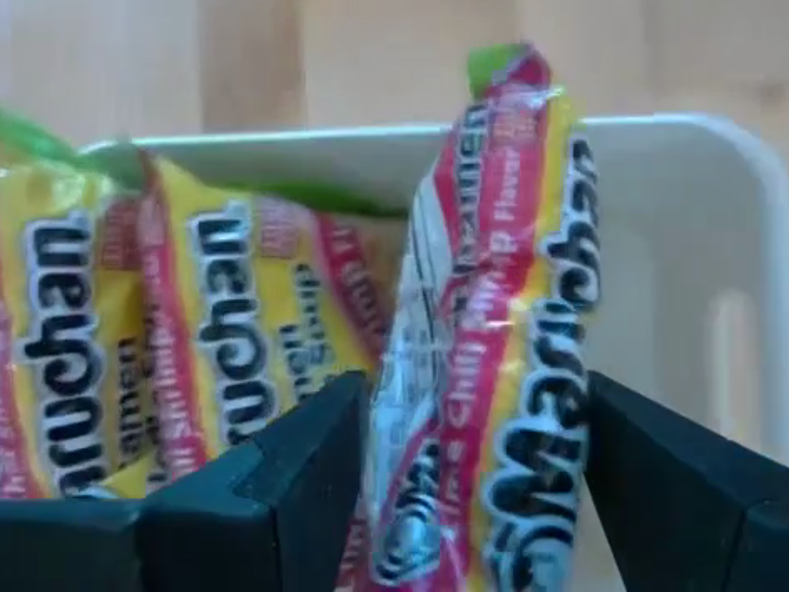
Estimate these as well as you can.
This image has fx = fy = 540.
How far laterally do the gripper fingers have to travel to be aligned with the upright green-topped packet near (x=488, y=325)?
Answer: right: 2 mm
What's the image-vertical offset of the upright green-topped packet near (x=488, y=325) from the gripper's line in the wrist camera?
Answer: up: 19 mm
